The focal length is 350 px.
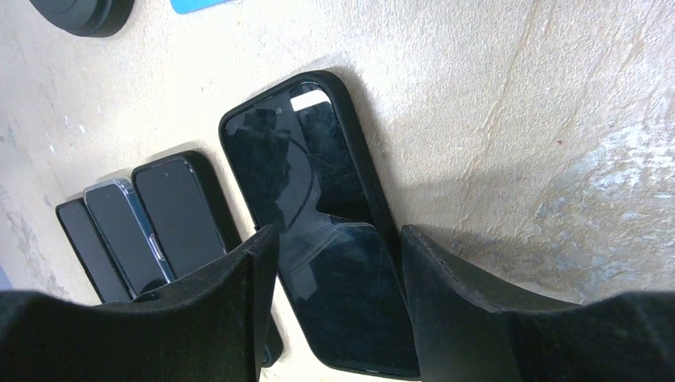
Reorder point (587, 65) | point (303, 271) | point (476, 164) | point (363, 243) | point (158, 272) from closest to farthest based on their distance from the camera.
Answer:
point (587, 65)
point (476, 164)
point (363, 243)
point (303, 271)
point (158, 272)

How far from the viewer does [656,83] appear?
0.309ft

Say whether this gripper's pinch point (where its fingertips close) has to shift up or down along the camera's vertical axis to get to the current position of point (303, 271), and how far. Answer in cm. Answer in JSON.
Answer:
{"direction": "down", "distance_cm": 2.4}

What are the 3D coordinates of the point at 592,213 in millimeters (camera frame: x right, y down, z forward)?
(82, 6, 112)

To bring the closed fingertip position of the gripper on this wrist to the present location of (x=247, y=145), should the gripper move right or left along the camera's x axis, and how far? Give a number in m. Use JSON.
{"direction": "left", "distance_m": 0.044}

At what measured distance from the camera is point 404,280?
15.2cm

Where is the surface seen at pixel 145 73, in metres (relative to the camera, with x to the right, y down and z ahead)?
(-0.118, -0.073, 0.203)

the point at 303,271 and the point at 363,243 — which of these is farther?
the point at 303,271

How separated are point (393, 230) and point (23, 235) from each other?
0.53 m

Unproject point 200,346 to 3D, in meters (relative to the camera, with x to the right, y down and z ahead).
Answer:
(-0.028, 0.029, 0.067)

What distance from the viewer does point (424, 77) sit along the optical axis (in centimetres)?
12.4

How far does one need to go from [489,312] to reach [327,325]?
0.14 m

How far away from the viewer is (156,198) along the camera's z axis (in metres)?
0.23

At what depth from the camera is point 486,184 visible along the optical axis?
0.415 ft

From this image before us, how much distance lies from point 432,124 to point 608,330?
0.10 meters

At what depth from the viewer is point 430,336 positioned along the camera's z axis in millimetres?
101

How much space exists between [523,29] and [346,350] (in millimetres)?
165

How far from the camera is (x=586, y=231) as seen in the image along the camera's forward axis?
0.378 feet

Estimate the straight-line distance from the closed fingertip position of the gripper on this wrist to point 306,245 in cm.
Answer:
2.8

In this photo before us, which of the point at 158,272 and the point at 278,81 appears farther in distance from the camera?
the point at 158,272

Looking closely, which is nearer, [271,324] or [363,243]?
[363,243]

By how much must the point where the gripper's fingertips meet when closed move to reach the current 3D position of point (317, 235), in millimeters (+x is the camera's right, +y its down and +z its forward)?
(-11, 3, 14)

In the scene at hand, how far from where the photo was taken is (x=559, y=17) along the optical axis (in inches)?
3.91

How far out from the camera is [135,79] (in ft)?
0.69

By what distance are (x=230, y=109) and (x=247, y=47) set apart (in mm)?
30

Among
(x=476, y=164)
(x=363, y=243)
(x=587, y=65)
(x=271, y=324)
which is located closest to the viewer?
(x=587, y=65)

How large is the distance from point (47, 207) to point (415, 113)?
418 mm
